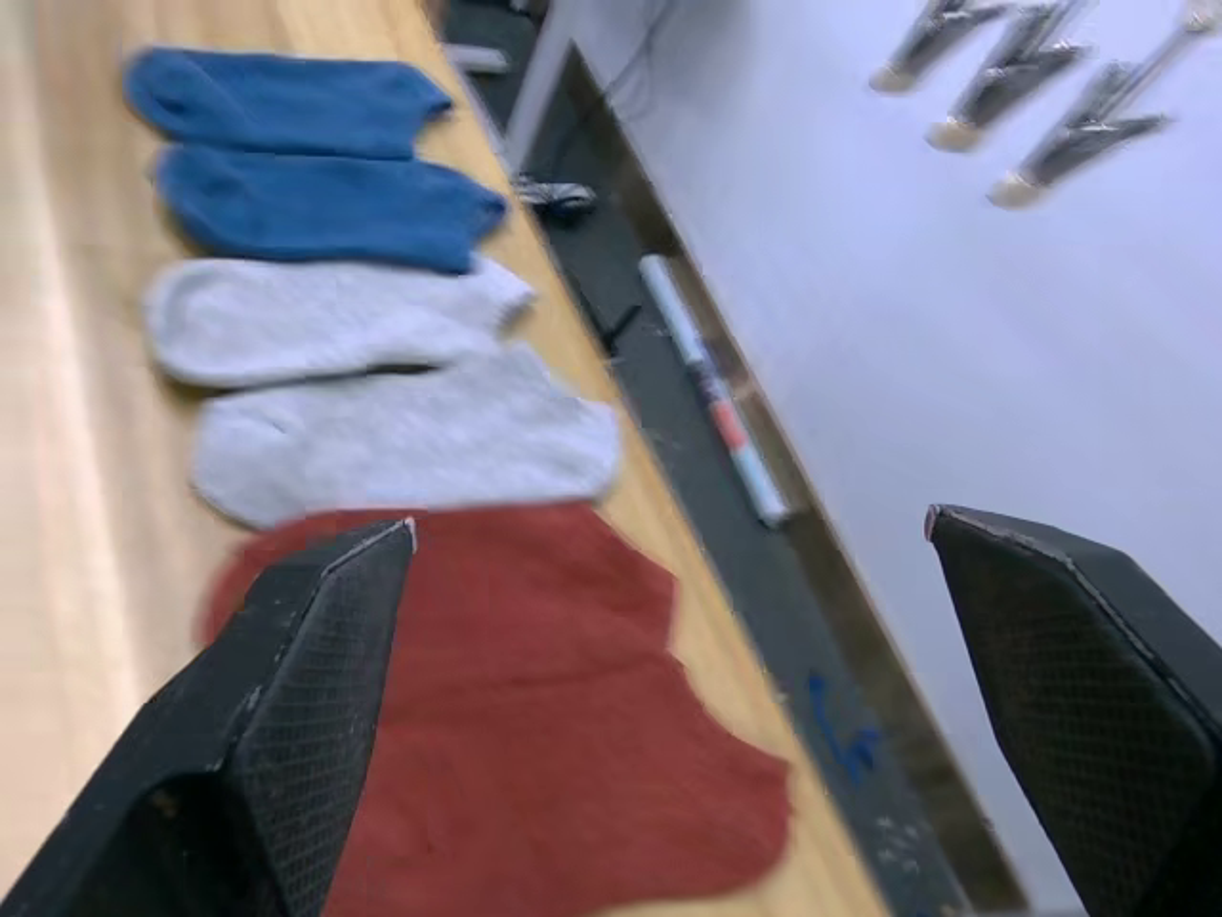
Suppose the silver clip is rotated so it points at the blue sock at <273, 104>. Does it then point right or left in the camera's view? left
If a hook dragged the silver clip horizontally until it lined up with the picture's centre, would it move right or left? left
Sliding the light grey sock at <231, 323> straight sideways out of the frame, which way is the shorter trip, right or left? left
